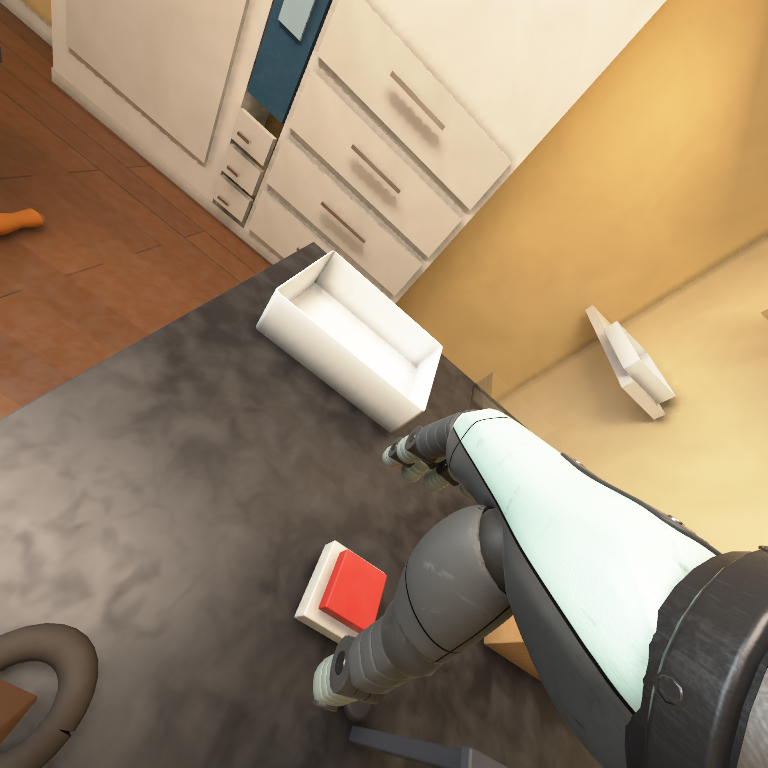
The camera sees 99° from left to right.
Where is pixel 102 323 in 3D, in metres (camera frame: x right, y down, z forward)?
(-0.983, -0.211, 1.140)

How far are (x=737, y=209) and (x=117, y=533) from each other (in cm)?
224.2

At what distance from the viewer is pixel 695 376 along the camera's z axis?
1250 mm

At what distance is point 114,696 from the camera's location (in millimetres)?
253

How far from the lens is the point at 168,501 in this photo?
1.118ft

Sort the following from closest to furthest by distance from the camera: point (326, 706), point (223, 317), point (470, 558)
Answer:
point (470, 558)
point (326, 706)
point (223, 317)

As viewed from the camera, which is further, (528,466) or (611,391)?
(611,391)

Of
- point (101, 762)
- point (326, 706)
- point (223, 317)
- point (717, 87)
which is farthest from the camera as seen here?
point (717, 87)

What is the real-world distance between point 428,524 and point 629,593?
513 millimetres

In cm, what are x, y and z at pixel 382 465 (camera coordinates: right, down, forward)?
(-0.2, 13.5, 54.1)

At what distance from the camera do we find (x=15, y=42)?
160.8 centimetres

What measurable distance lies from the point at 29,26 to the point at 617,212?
3155 millimetres

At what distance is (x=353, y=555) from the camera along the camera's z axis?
1.206ft

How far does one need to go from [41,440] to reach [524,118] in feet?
5.321

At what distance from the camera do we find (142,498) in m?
0.329

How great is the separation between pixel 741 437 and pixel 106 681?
4.973 feet

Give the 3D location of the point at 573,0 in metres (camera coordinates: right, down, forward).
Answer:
(0.596, -1.205, 1.025)

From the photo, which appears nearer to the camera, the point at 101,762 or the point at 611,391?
the point at 101,762

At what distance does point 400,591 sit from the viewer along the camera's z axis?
101 millimetres

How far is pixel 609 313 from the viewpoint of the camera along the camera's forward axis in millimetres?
1767

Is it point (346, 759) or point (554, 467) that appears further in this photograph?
point (346, 759)

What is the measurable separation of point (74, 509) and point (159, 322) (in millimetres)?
1192

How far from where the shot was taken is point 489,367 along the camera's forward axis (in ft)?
7.105
